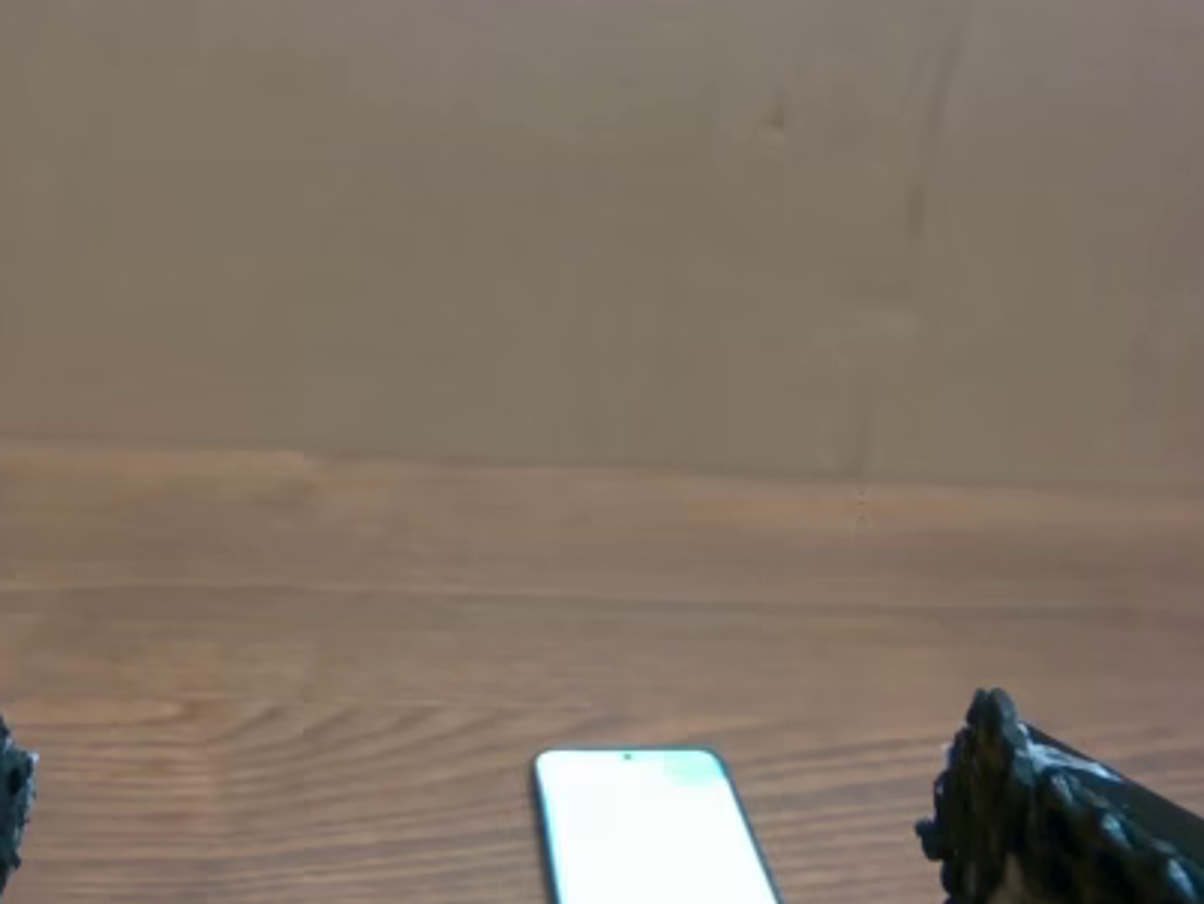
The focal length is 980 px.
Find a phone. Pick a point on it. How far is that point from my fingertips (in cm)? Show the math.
Where the fingertips would meet: pixel (488, 761), depth ≈ 9.5 cm
Phone: pixel (659, 875), depth ≈ 33.0 cm
Ahead = object depth - fingertip depth = 33.0 - 9.5 = 23.5 cm
Right of the fingertips ≈ 5.5 cm
Down from the fingertips ≈ 12.2 cm
Total distance = √(ahead² + right² + down²) = √(23.5² + 5.5² + 12.2²) = 27.0 cm
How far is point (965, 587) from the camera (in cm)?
54.5
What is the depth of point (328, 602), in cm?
48.3
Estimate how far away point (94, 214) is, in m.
0.59
